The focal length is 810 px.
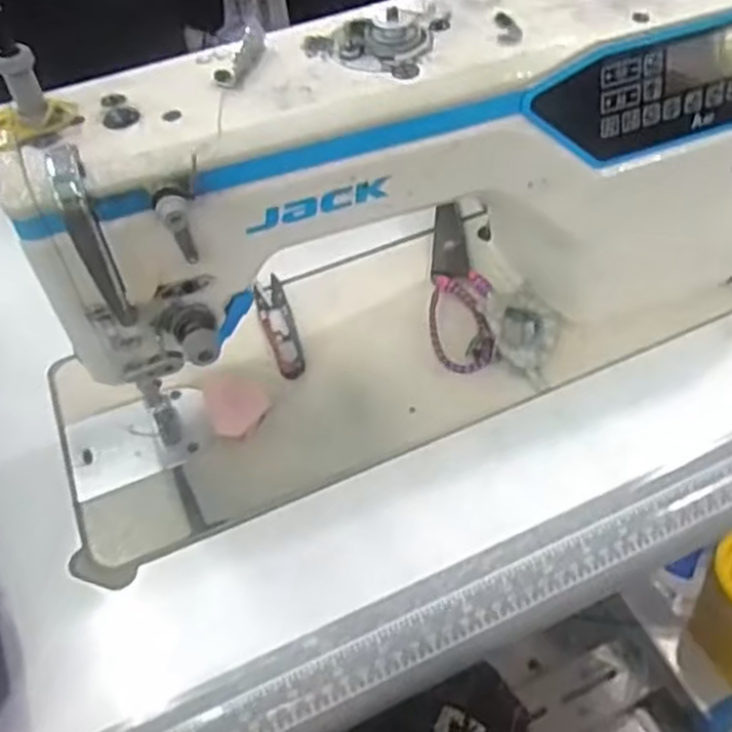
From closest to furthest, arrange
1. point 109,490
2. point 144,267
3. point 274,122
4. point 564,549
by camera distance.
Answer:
point 274,122
point 144,267
point 564,549
point 109,490

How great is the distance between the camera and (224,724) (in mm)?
414

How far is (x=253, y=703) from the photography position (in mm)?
418

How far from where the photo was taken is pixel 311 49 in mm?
397

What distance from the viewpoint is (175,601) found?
447mm

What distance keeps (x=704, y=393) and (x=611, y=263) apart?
10.3cm

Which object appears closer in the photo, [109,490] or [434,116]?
[434,116]

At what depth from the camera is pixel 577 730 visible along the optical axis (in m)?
1.02

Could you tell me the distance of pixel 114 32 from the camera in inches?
38.25

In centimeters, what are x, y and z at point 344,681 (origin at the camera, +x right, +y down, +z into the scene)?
(-1.0, 15.9, 42.7)

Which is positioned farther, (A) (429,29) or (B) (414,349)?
(B) (414,349)

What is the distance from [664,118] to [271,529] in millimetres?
315

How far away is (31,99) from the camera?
35.4 centimetres

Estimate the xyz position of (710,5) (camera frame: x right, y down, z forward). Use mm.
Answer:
(177, -184, 398)

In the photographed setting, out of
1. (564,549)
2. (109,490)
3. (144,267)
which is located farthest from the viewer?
(109,490)

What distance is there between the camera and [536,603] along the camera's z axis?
449 mm

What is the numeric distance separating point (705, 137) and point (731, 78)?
33 mm

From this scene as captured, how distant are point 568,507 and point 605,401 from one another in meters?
0.08

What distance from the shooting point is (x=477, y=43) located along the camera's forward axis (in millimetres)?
388

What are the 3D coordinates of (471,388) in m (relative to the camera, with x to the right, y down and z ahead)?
(0.068, 0.014, 0.522)

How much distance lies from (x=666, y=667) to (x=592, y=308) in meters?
0.66

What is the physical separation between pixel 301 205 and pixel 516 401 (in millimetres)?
206

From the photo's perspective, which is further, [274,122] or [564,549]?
[564,549]
